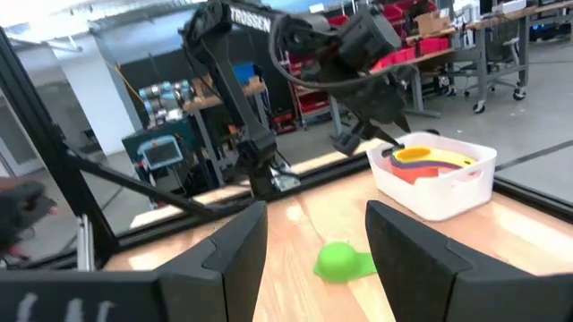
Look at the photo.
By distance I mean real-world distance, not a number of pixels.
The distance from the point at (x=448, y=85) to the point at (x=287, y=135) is 2.26 m.
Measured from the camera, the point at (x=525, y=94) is 3.25 m away.
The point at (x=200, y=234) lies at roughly 0.59 m from the camera.
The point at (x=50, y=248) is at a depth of 2.74 m.
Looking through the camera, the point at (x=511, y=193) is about 0.45 m away.
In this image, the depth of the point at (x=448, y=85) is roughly 3.85 m.
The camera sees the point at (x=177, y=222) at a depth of 0.64 m.
